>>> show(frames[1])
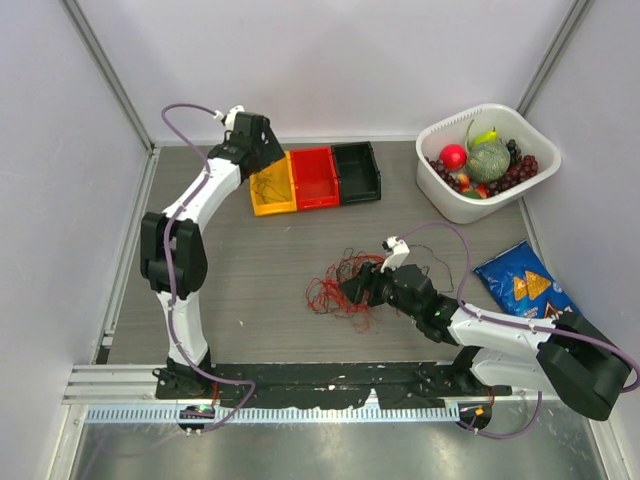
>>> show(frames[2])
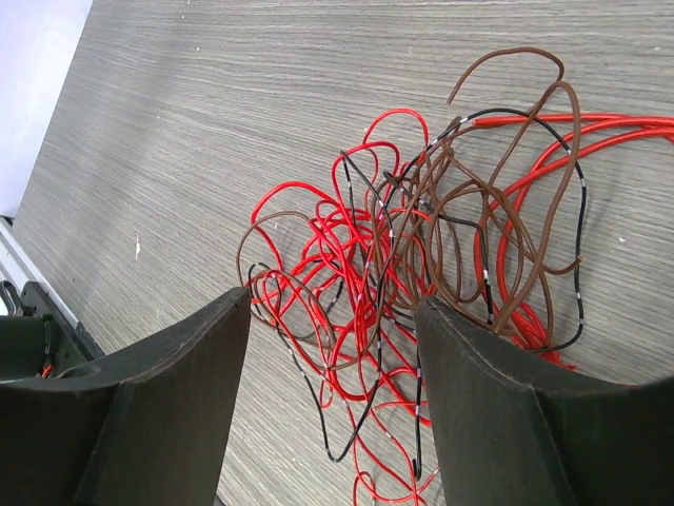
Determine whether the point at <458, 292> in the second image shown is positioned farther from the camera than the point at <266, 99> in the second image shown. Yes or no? No
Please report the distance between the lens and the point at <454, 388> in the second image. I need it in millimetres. The camera is 102 millimeters from the point at <454, 388> in the second image.
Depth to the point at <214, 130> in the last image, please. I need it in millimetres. Maybe 333 millimeters.
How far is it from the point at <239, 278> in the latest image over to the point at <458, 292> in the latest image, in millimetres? approx 154 millimeters
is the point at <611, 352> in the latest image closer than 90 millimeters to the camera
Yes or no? No
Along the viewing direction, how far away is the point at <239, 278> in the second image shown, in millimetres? Close to 286 millimeters.
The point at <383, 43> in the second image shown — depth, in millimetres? Close to 251 millimeters.
